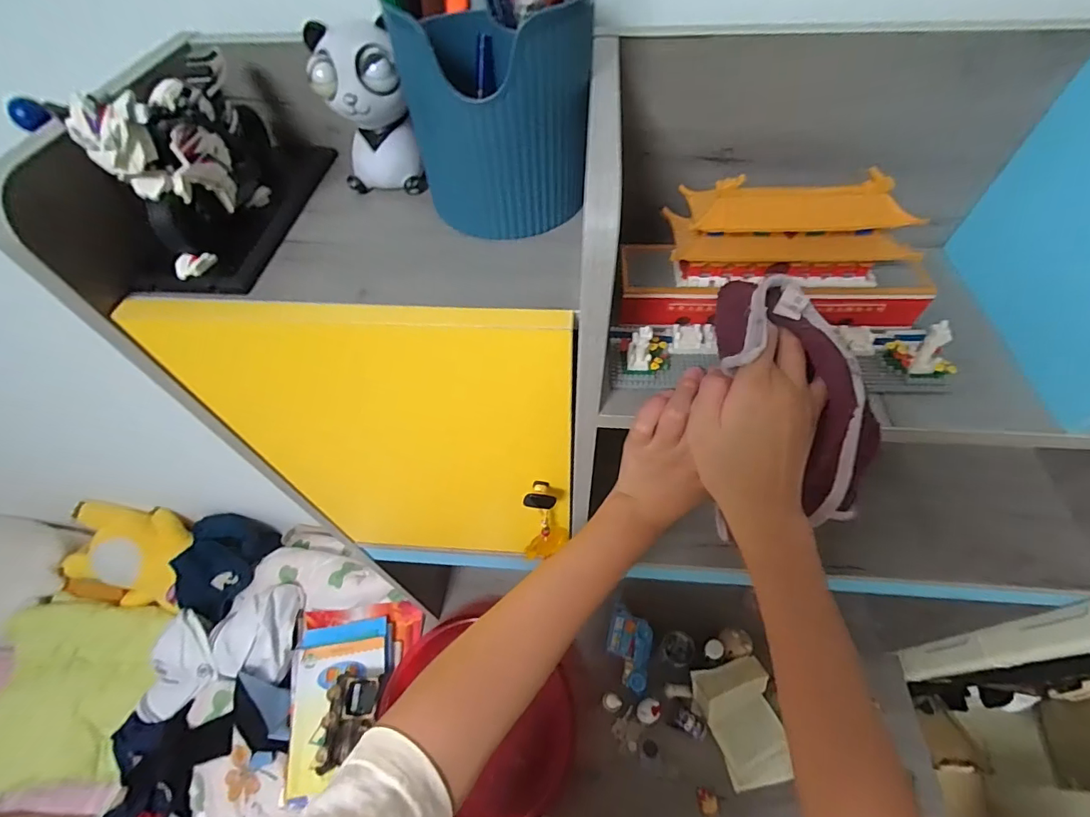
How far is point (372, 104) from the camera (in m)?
0.305
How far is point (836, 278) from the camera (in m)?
0.276
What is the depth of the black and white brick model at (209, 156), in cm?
31.4
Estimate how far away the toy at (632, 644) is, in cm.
95.9
